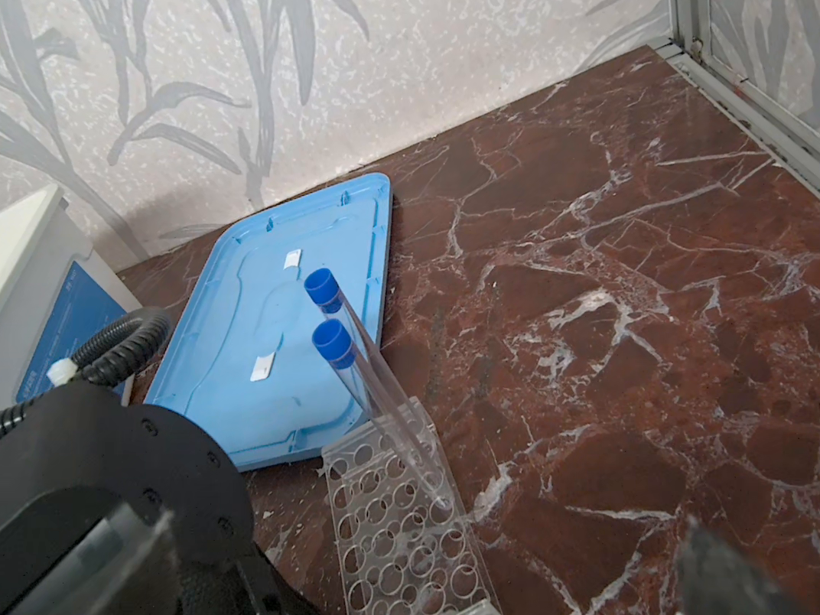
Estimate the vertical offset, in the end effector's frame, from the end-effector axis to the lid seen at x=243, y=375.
Move 226 millimeters down.
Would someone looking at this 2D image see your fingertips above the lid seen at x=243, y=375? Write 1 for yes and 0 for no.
0.
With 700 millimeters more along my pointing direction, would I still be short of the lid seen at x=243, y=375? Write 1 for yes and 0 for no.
0
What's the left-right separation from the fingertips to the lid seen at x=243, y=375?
Around 162 millimeters left.
